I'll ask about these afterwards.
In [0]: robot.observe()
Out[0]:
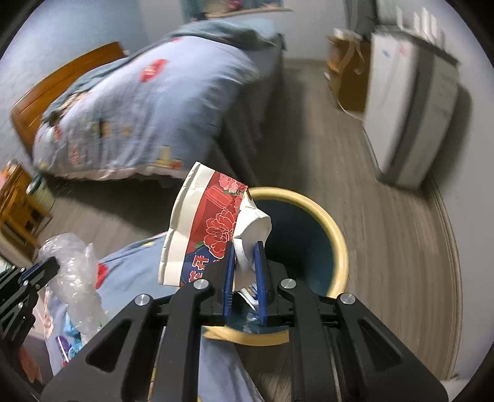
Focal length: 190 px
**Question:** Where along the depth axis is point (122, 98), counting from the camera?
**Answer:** Approximately 38.2 cm.

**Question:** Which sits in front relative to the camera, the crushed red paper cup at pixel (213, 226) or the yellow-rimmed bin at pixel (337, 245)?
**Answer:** The crushed red paper cup.

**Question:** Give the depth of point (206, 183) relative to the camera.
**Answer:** Approximately 14.5 cm.

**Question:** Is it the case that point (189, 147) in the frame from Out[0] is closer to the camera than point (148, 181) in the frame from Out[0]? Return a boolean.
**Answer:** True

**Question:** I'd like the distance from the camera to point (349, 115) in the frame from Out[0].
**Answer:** Approximately 98.5 cm.

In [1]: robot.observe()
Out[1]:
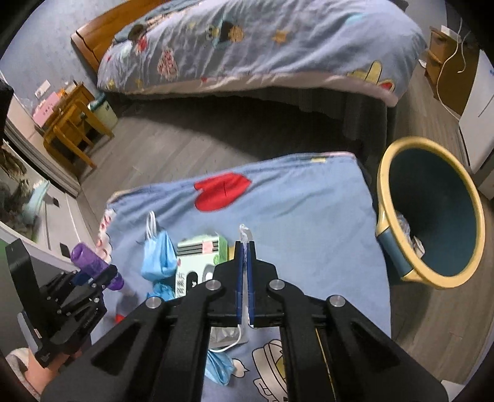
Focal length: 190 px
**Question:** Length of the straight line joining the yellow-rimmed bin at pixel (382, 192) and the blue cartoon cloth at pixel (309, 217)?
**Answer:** Approximately 11.0 cm.

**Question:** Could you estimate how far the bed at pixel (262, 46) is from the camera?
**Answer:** Approximately 34.5 cm.

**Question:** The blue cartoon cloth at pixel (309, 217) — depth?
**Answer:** Approximately 24.4 cm.

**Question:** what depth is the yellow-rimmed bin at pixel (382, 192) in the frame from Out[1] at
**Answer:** Approximately 20.2 cm.

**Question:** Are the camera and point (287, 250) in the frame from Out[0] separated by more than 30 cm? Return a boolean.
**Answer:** True

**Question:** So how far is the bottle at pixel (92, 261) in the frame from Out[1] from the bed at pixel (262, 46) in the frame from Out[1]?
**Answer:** Approximately 53.8 cm.

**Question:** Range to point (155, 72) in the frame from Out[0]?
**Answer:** Approximately 31.9 cm.

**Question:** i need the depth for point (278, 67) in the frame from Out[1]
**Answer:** Approximately 34.0 cm.

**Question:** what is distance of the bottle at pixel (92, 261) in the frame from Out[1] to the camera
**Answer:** Approximately 17.3 cm.

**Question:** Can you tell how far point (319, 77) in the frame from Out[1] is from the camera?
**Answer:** Approximately 27.3 cm.

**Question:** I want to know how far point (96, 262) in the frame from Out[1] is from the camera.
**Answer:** Approximately 17.9 cm.

